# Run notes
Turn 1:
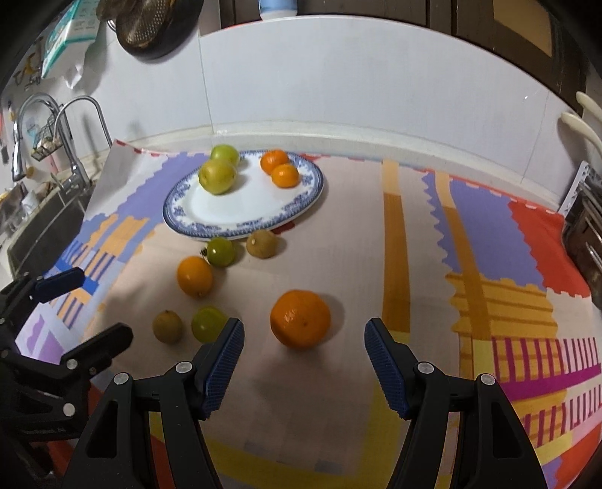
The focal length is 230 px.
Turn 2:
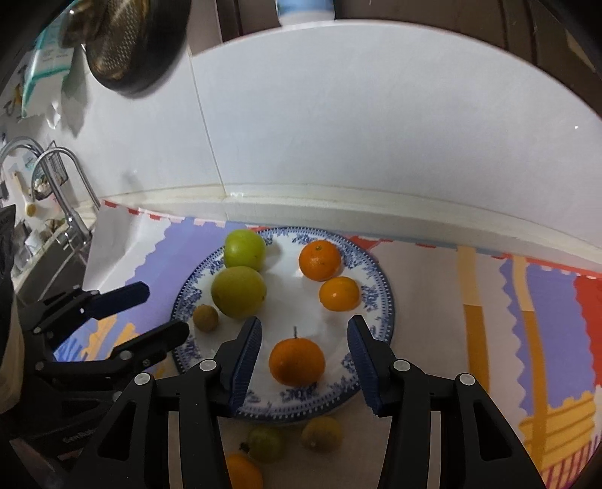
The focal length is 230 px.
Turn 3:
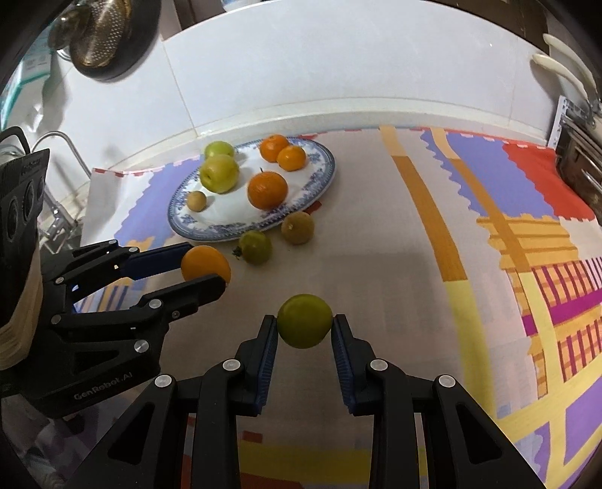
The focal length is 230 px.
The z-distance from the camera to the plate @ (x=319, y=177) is 24.3 cm.
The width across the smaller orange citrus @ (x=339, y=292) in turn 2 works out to 3.8 cm.
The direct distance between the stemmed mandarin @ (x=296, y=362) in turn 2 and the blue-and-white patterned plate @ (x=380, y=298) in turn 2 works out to 10.0 cm.
